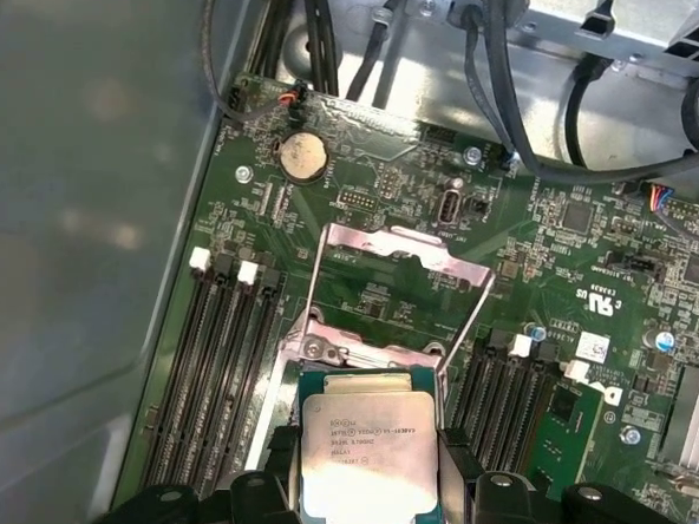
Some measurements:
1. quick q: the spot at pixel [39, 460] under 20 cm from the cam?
yes
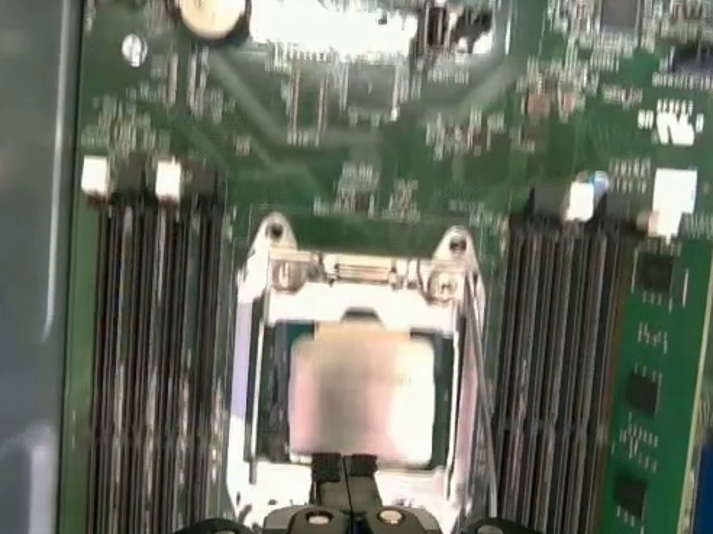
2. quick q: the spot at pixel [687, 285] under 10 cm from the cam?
no
